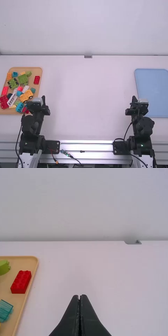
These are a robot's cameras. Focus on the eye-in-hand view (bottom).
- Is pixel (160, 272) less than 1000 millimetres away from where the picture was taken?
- yep
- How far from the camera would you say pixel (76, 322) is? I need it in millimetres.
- 61 millimetres
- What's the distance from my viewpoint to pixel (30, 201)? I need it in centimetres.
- 50.2 centimetres
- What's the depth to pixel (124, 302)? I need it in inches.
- 12.6 inches
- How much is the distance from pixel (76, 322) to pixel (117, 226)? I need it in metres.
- 0.555 metres
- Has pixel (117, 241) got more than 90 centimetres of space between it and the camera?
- nope
